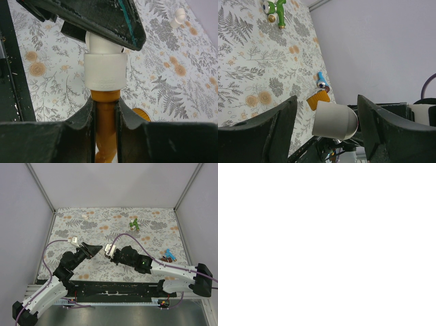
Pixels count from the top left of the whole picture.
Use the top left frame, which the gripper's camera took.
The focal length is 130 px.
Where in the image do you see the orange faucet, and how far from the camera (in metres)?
(105, 135), 0.119 metres

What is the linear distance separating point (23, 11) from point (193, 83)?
0.581 meters

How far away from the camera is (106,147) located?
0.122 m

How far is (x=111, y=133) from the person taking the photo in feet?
0.392

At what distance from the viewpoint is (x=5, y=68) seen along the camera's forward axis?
0.319 meters

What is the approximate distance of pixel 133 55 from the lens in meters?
0.431

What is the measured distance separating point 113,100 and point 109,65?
0.033 m

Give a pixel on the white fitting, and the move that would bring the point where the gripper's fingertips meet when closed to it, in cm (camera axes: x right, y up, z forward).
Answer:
(104, 72), offset (0.0, 2.5, -4.7)

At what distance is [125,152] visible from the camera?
77mm

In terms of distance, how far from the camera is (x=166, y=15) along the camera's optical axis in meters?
0.540

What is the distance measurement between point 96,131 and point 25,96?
0.881 ft

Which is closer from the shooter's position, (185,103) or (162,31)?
(185,103)

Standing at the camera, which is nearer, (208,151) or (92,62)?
(208,151)

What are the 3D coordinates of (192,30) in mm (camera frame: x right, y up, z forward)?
(353, 217, 553)

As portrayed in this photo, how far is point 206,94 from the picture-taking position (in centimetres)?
45.8

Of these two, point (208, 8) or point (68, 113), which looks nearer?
point (68, 113)

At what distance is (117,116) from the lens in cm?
10.4

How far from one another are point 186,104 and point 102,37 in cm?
42.5

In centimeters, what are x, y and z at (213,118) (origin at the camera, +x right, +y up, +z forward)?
(34.1, -12.0, 43.1)
